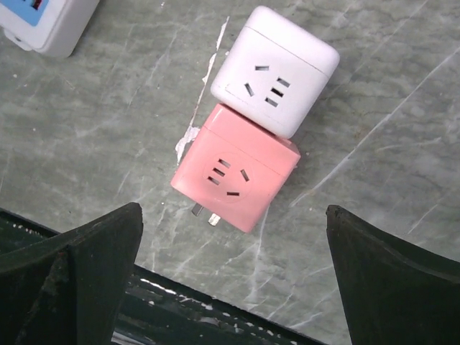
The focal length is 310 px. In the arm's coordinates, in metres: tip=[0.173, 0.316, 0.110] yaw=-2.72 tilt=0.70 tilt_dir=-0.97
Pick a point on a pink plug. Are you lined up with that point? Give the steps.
Pink plug: at (238, 164)
Where the gripper would land if lowered straight down: (245, 189)
Error right in the image ≈ -0.005 m
Error up in the image ≈ 0.016 m
Image right, in the arm's axes = (cos(yaw), sin(yaw)) = (cos(-2.72), sin(-2.72)) = (-0.912, -0.409)
Image up, in the arm's axes = (-sin(yaw), cos(yaw)) = (0.409, -0.912)
Move = error right · image right + error up · image up = -0.005 · (-0.912, -0.409) + 0.016 · (0.409, -0.912) = (0.011, -0.013) m
Goal = tip + move = (0.173, 0.316) + (0.011, -0.013) = (0.184, 0.303) m
Distance to move = √(0.011² + (-0.013)²) = 0.017 m
Lined up (within 0.02 m)? 0.017 < 0.02, so yes
